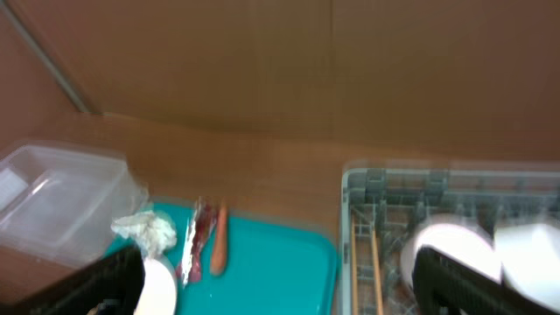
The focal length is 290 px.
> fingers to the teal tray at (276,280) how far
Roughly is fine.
40 cm
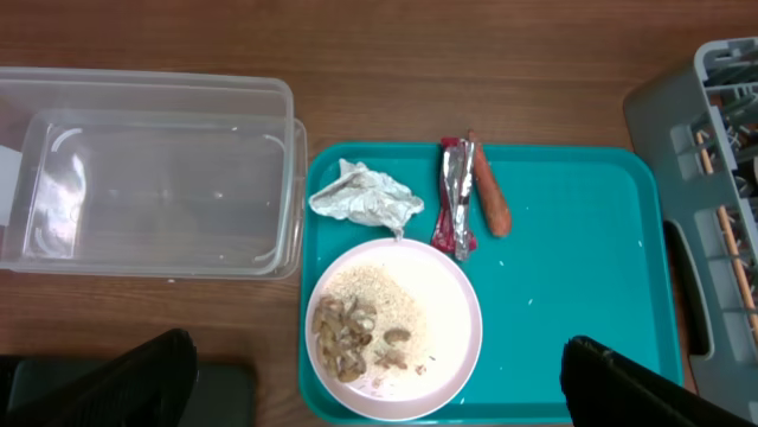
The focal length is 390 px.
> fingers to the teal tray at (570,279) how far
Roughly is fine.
41 cm
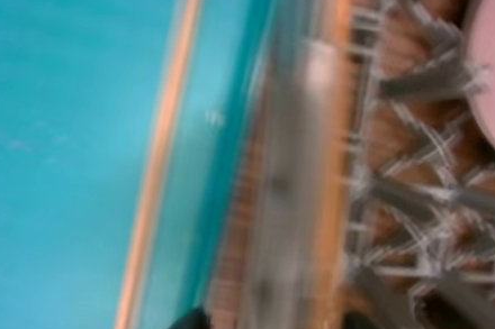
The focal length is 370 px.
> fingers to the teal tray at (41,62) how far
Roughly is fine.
19 cm
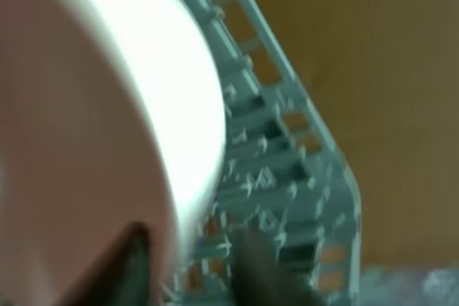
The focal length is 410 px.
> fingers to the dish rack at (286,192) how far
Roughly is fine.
37 cm
